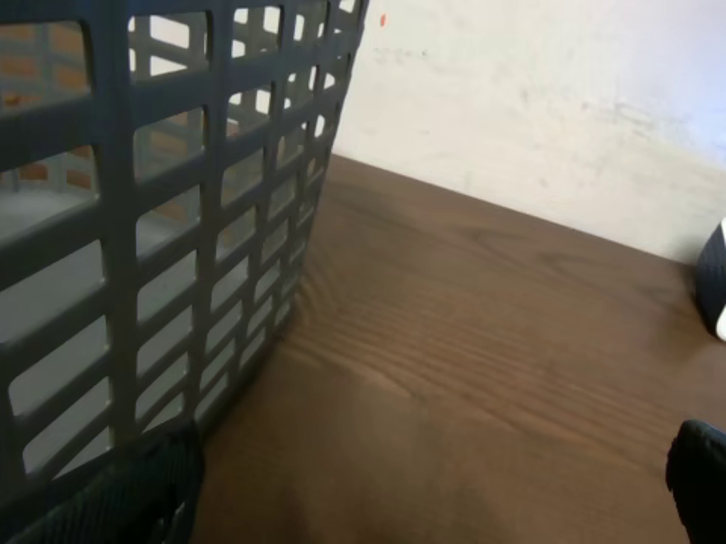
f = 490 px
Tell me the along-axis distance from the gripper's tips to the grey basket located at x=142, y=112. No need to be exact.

about 4 cm

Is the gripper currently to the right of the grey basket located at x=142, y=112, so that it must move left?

yes

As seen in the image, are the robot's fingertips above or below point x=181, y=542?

above

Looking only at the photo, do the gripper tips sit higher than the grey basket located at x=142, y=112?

no

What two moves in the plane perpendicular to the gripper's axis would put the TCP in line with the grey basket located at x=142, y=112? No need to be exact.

left: 6 cm; up: 6 cm

